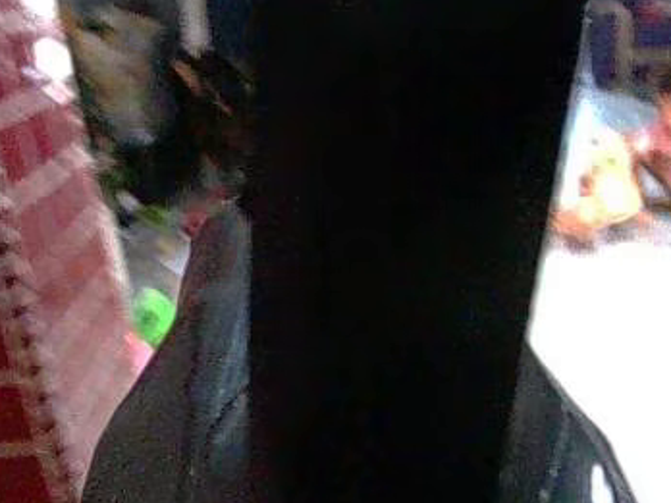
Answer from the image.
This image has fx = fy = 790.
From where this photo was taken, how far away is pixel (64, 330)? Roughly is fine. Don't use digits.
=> Forty-six centimetres
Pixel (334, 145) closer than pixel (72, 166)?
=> Yep
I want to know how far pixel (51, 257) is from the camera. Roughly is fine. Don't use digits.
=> Forty-five centimetres
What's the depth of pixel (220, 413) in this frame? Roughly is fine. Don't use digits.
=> Six centimetres
